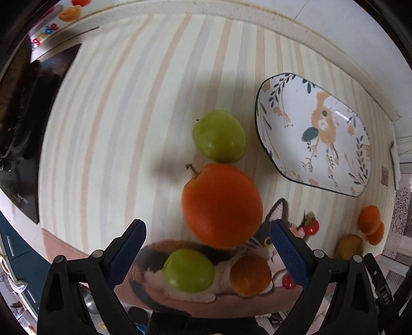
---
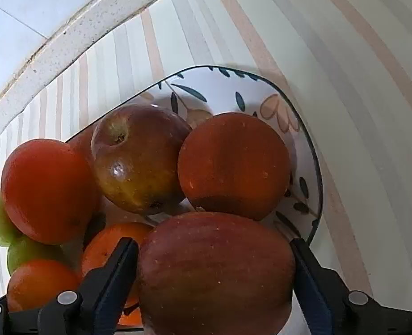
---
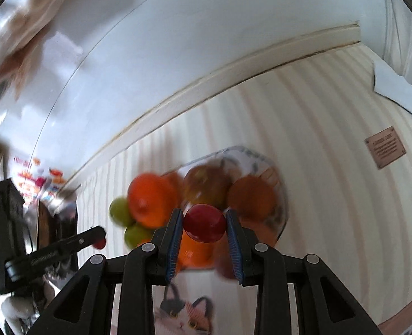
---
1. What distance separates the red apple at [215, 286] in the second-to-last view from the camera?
approx. 0.082 m
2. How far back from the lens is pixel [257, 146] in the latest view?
approx. 0.252 m
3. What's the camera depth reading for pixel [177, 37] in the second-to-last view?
approx. 0.231 m
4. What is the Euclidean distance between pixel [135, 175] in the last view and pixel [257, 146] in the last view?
approx. 0.267 m
